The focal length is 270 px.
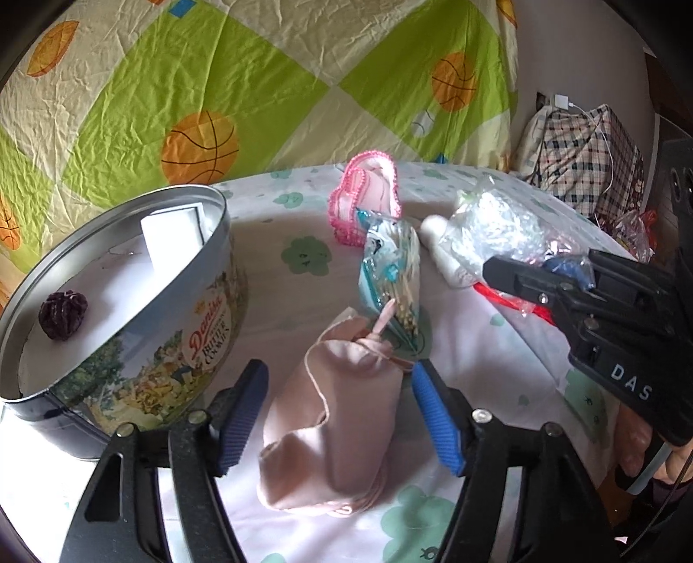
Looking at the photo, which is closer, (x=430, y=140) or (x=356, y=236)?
(x=356, y=236)

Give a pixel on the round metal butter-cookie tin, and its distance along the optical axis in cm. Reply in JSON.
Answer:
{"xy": [143, 338], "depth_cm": 8.8}

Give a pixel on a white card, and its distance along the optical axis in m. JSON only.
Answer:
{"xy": [173, 234], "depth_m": 0.188}

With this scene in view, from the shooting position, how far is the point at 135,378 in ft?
0.287

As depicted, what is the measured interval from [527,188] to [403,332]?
585 mm

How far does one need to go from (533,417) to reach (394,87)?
0.576m

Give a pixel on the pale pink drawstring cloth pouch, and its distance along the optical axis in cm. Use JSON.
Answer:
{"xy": [335, 426], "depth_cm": 8.6}

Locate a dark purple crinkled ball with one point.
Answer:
[62, 309]

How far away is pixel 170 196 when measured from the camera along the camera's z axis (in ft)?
0.742

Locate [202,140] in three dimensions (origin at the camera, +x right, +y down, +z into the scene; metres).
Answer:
(-0.234, -0.268, 0.353)

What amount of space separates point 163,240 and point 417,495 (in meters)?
0.252

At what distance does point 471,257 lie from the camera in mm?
136

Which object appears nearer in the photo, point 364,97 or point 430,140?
point 364,97

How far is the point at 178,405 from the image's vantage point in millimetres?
115

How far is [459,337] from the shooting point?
16.0 cm

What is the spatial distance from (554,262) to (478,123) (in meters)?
0.613

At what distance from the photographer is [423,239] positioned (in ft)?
0.755

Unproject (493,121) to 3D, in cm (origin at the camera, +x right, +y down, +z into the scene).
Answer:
(38.8, -43.7, 47.2)

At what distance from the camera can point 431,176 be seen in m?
0.453

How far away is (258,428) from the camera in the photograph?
0.386 ft

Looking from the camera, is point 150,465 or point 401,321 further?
point 401,321

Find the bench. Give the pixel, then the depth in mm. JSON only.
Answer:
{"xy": [285, 303], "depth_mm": 189}
